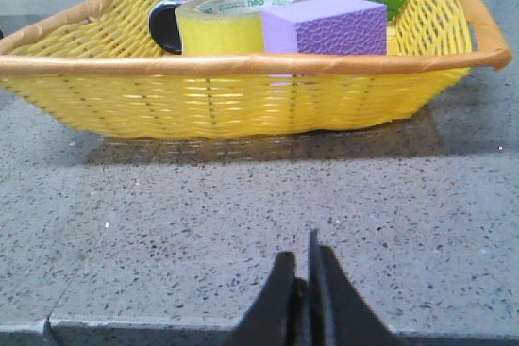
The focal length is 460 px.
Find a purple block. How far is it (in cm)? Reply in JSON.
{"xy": [324, 27], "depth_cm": 26.4}
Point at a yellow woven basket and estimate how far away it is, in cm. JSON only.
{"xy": [244, 98], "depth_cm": 26.3}
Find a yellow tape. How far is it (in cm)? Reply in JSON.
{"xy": [226, 26], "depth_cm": 32.2}
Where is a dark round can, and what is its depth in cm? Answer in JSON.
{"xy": [166, 27], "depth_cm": 41.1}
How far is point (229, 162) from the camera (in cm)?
27.8
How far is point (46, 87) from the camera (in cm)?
26.2
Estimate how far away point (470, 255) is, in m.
0.203
